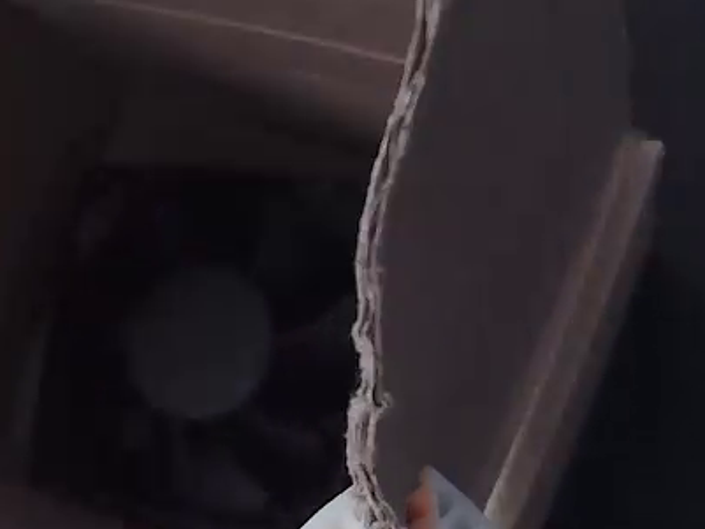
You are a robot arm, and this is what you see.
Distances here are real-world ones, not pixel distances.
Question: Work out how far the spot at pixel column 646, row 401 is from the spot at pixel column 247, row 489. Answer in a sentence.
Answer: Between the spot at pixel column 646, row 401 and the spot at pixel column 247, row 489, the distance is 115 millimetres.

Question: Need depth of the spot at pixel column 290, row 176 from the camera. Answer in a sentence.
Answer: The spot at pixel column 290, row 176 is at a depth of 271 millimetres.

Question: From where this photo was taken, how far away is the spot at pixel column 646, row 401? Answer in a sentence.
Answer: Judging by eye, the spot at pixel column 646, row 401 is 245 millimetres from the camera.

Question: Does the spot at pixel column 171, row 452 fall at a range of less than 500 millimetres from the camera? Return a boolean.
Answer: True

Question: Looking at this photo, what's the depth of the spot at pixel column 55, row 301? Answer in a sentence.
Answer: The range from the camera to the spot at pixel column 55, row 301 is 296 millimetres.

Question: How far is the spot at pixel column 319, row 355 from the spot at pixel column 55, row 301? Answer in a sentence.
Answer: The distance separating the spot at pixel column 319, row 355 and the spot at pixel column 55, row 301 is roughly 92 millimetres.

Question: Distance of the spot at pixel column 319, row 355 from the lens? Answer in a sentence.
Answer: The spot at pixel column 319, row 355 is at a depth of 266 millimetres.

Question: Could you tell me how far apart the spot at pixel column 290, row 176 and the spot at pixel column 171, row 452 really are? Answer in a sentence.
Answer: The straight-line distance between the spot at pixel column 290, row 176 and the spot at pixel column 171, row 452 is 89 millimetres.

